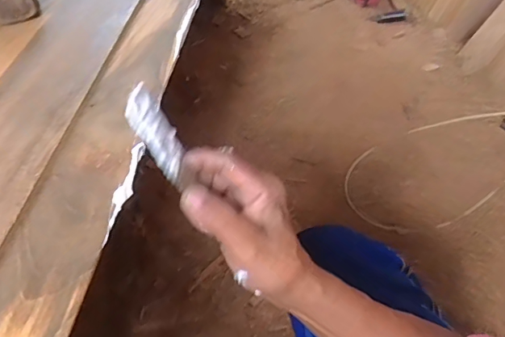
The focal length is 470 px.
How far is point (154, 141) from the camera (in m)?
0.32
